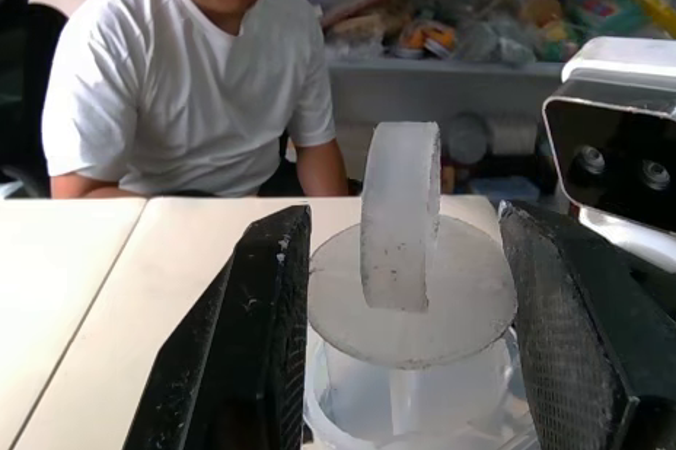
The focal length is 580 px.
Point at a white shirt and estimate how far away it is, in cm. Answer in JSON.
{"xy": [163, 102], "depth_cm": 88.0}
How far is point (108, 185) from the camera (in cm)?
84.7
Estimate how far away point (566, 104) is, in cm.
14.9
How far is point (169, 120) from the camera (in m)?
0.896
